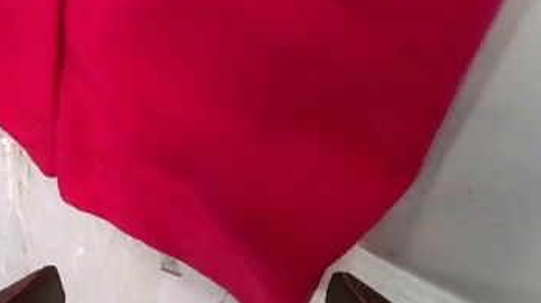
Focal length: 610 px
Compared with the fingertips, the cloth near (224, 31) sits off to the side by 0.7 cm to the right.
The forward distance from the fingertips along the gripper's pointing direction to the cloth is 4.5 cm.
